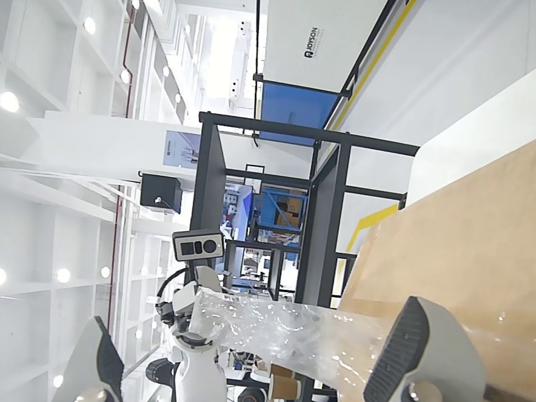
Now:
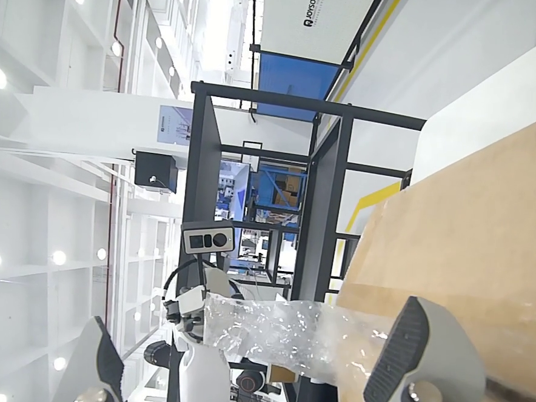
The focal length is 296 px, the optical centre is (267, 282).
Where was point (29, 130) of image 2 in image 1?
[39, 152]
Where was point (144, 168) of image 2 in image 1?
[150, 190]
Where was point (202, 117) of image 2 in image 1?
[209, 145]
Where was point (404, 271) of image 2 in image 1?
[397, 286]
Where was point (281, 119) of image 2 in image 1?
[283, 143]
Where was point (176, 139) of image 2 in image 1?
[181, 162]
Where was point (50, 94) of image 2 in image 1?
[60, 118]
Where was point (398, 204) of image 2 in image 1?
[395, 222]
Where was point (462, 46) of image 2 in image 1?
[455, 75]
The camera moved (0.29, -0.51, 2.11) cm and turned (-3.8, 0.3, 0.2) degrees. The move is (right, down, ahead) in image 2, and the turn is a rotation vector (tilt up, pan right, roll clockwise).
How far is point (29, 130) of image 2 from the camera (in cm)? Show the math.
Same point in image 1: (39, 152)
Lens distortion: too large to triangulate
Depth ≈ 311.6 cm
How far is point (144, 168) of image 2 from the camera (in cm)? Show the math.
Same point in image 1: (150, 190)
Lens distortion: small
Corrected for the turn = (150, 190) rotated by (3.8, -0.3, -0.2) degrees = (145, 168)
Parallax in x = 145 − 144 = 1 px, too small to triangulate
Depth ≈ 323.8 cm
